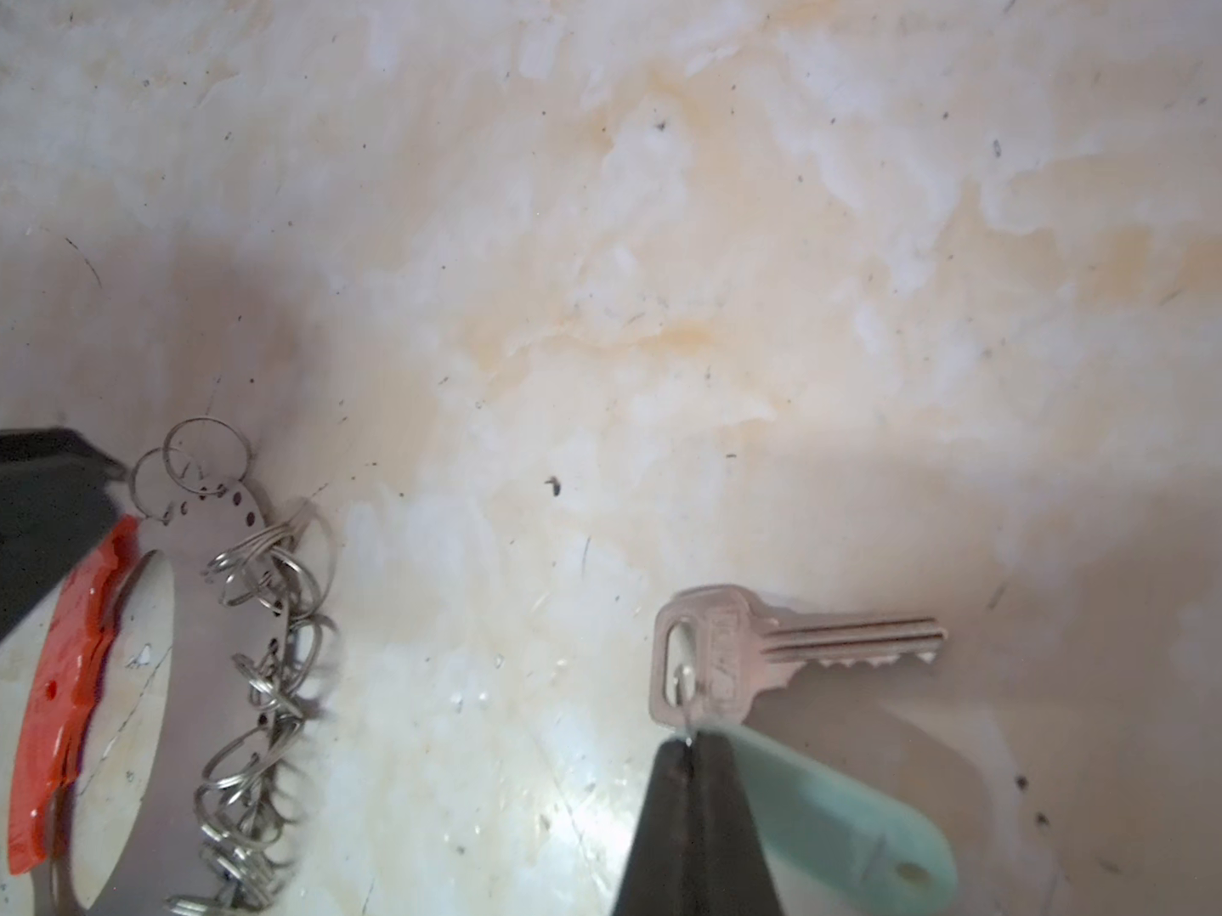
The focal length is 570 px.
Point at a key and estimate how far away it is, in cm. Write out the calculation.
Position in the image: (730, 647)
Opposite edges: (653, 660), (946, 636)
Size in the image = sqrt((946 - 653)^2 + (660 - 636)^2) = 294 px
True size: about 5.3 cm
Distance = focal length * true size / size in the image = 570 * 5.3 / 294 = 10.3 cm
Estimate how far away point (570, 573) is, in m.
0.13
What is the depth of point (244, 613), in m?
0.17
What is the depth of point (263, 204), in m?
0.20
